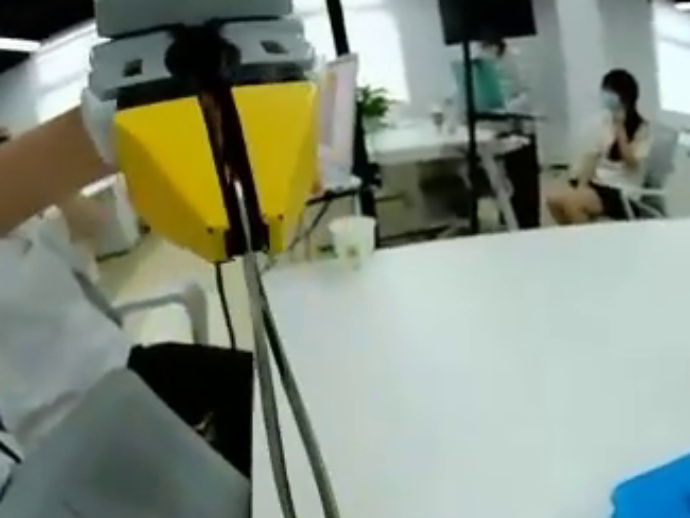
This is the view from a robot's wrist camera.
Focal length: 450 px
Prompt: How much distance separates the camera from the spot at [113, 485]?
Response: 0.247m or so.

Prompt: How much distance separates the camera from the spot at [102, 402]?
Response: 0.269m or so.

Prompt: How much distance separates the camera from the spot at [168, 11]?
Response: 0.146m or so.

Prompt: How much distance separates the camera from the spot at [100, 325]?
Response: 0.907m or so.

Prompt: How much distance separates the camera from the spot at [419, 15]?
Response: 4.182m or so.

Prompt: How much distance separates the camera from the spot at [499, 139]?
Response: 2.216m or so.

